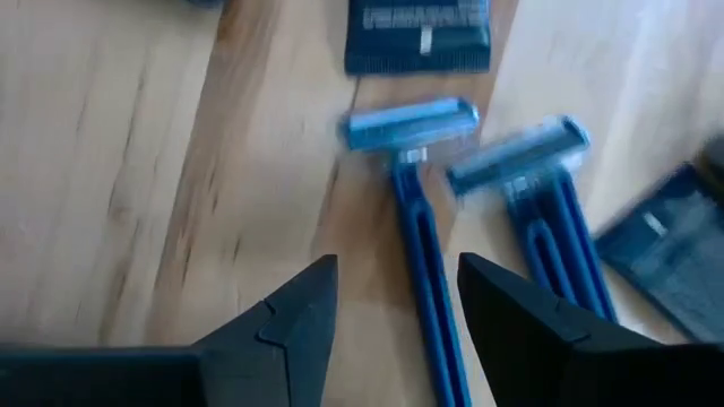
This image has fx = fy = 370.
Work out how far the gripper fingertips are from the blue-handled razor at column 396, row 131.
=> Around 41 mm.
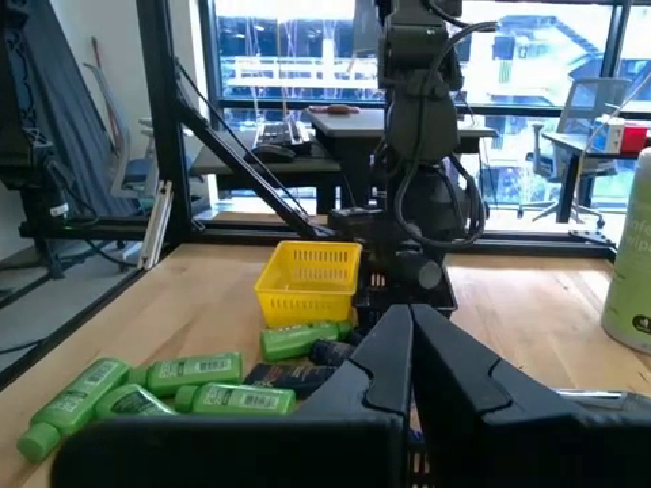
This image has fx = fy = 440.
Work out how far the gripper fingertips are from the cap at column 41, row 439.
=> Around 356 mm.
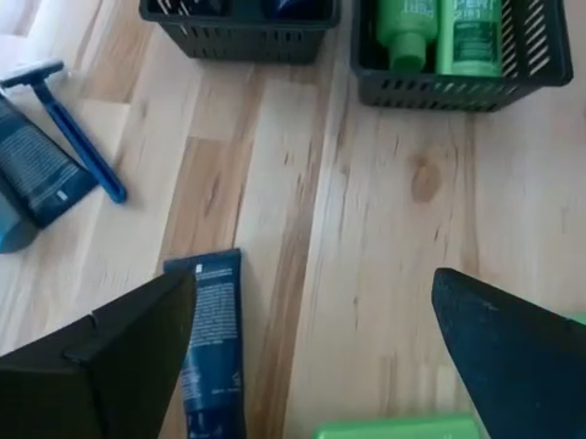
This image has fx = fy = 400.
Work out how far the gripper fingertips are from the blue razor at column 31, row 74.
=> Around 253 mm.
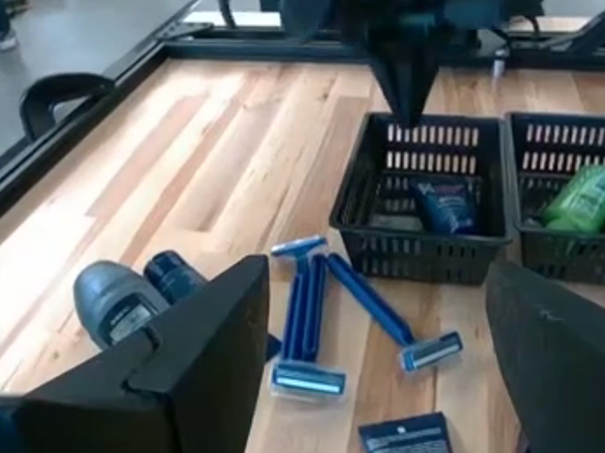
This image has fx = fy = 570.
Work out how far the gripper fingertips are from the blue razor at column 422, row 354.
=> Around 222 mm.
